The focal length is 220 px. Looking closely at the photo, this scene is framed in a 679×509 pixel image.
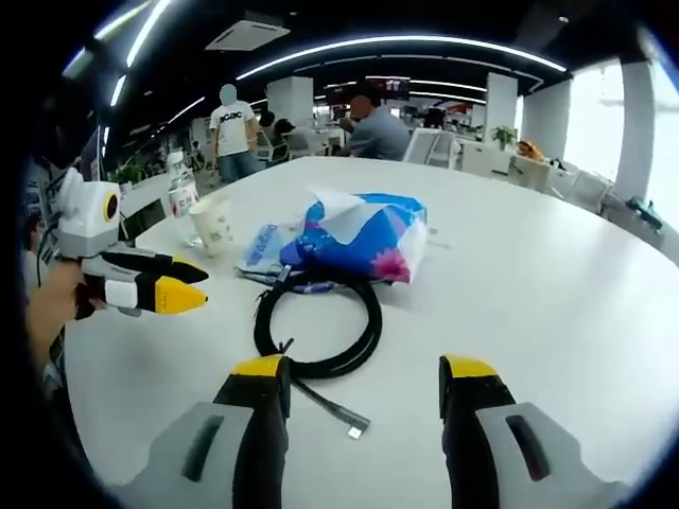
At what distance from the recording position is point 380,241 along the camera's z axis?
21.1 cm

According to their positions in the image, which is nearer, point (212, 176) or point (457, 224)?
point (457, 224)

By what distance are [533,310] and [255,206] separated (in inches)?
22.08

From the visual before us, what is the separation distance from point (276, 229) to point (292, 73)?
231.13 inches

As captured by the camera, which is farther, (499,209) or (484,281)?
(499,209)

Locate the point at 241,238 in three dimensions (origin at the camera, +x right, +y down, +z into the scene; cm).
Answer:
(-20.7, -3.6, 35.4)

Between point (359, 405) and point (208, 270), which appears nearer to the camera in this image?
point (359, 405)

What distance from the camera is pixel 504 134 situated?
2.187 m

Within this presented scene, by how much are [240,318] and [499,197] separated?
666 mm

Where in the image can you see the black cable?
(318, 318)

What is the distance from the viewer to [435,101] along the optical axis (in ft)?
13.681

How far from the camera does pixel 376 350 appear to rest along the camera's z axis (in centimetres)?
18.7

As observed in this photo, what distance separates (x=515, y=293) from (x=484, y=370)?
0.210 metres

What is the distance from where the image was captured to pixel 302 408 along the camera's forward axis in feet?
0.459

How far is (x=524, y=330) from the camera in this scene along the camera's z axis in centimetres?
18.8

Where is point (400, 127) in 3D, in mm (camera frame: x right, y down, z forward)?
(255, -825, 1234)

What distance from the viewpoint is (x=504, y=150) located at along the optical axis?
2.207 metres

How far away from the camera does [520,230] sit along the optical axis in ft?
1.232
